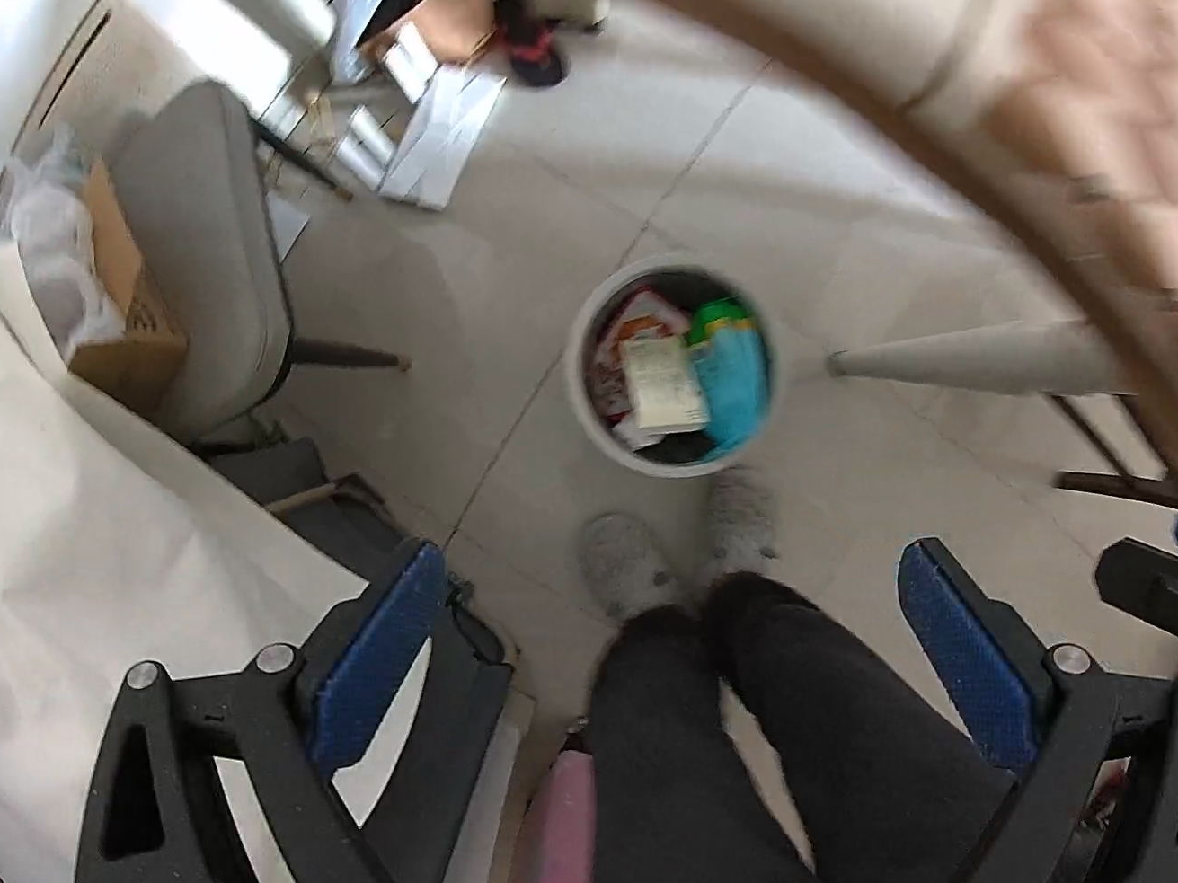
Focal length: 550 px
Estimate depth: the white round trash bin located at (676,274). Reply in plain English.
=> 0.634 meters, roughly.
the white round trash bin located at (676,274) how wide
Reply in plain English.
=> Around 0.240 meters across.
